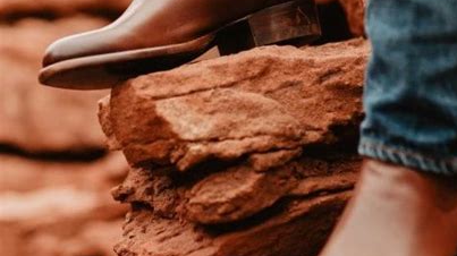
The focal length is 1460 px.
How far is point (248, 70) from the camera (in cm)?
165.3
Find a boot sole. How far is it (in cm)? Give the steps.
Location: (182, 53)
Edges: (41, 83), (318, 17)
Size in pixels = sqrt((318 - 41)^2 + (83 - 17)^2) = 285 px
Real size ≈ 31.9 cm
Distance = focal length * real size / size in pixels = 1460 * 31.9 / 285 = 163.4 cm
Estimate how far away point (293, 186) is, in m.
1.639
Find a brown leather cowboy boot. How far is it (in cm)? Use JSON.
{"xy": [199, 0], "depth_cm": 161.1}
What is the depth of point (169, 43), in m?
1.598
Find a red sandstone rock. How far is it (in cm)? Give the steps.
Location: (239, 104)
Edges: (106, 129), (360, 82)
Size in pixels = sqrt((360 - 106)^2 + (129 - 82)^2) = 258 px
Real size ≈ 28.8 cm
Distance = focal length * real size / size in pixels = 1460 * 28.8 / 258 = 163.0 cm
